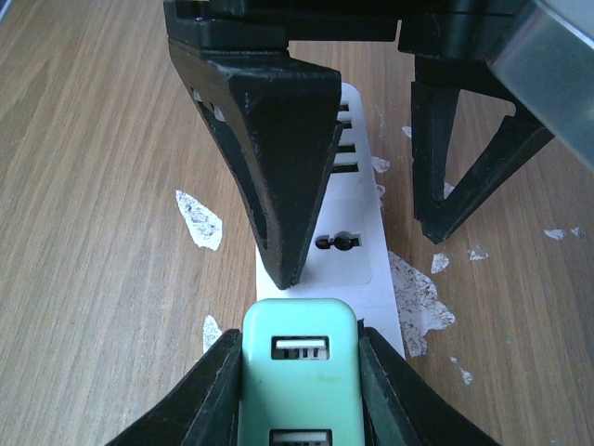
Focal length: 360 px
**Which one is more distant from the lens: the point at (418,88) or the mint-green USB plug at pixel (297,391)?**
point at (418,88)

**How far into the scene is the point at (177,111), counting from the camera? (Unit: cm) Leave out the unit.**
19.8

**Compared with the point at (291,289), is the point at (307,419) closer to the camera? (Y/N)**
Y

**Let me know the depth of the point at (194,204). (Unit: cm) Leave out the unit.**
17.5

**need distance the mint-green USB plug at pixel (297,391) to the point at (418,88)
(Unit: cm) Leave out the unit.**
12.3

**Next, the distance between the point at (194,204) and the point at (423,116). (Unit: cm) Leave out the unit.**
11.0

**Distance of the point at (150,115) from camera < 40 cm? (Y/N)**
Y

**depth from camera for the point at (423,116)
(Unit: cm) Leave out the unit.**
14.5

